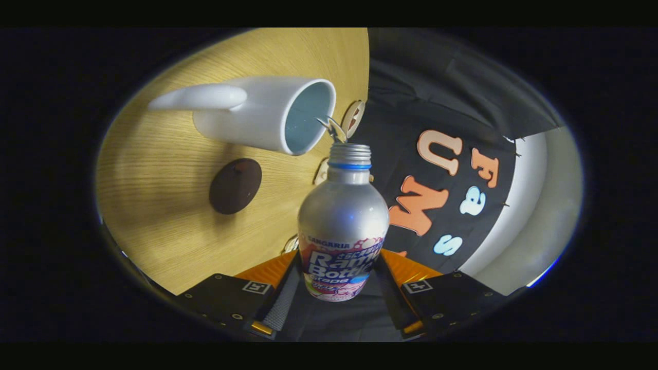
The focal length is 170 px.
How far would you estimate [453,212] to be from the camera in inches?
30.02

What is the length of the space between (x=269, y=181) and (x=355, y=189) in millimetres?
218

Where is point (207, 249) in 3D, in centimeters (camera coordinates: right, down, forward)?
(-17.8, 10.0, 16.5)

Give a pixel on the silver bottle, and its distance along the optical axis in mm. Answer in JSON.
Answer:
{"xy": [343, 226], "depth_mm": 96}

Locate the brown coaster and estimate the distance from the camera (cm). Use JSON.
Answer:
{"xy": [235, 185], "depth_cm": 19.7}

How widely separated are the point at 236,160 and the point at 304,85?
0.145 m

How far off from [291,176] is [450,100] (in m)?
1.070

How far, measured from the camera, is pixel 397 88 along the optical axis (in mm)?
762

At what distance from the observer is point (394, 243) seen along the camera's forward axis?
2.620 feet

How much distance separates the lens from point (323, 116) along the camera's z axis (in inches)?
5.81

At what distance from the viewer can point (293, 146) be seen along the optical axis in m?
0.136

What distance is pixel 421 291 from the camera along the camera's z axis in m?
0.063

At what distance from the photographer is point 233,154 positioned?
0.171 m

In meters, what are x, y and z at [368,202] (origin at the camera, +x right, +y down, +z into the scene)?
(0.022, 0.011, 0.103)

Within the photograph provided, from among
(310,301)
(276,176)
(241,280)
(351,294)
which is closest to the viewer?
(241,280)

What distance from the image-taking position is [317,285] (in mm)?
123

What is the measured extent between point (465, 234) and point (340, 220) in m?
1.101

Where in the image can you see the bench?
(154, 174)

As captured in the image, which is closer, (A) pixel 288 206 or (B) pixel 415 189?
(A) pixel 288 206

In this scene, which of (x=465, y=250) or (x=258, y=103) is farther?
(x=465, y=250)
